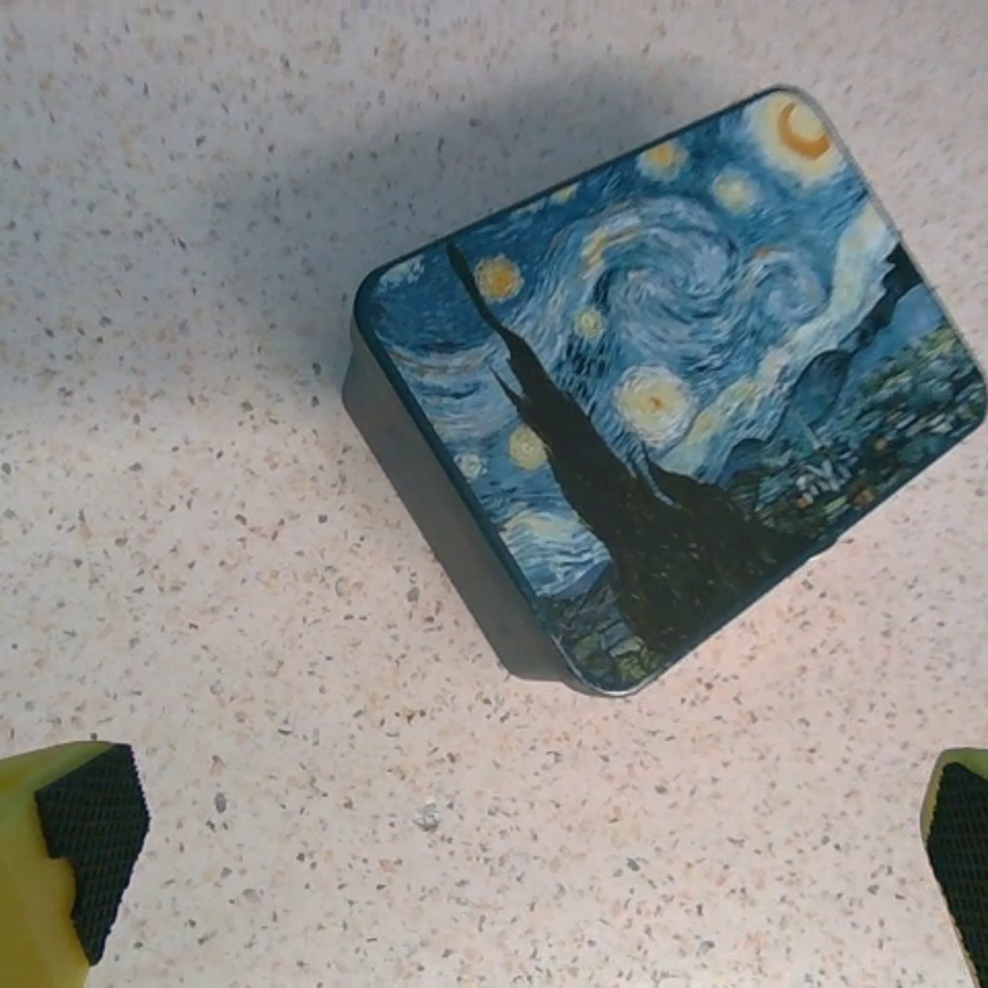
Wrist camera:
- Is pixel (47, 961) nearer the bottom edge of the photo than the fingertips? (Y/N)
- Y.
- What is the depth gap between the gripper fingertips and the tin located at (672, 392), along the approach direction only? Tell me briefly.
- The axial distance from the jaws to the tin located at (672, 392) is 5.8 in.
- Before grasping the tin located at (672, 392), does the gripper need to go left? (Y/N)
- N
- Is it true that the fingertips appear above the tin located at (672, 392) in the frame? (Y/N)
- N.
